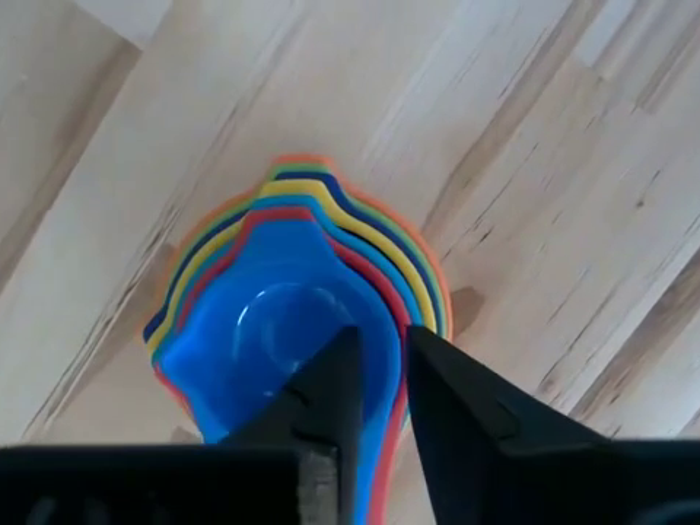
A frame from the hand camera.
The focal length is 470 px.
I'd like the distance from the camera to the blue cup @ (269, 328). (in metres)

0.120

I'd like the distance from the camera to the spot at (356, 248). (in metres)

0.117

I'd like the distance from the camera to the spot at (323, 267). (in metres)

0.113

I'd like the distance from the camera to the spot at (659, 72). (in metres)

0.179

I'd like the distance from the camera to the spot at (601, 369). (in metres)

0.195

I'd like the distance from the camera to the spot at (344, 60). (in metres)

0.176

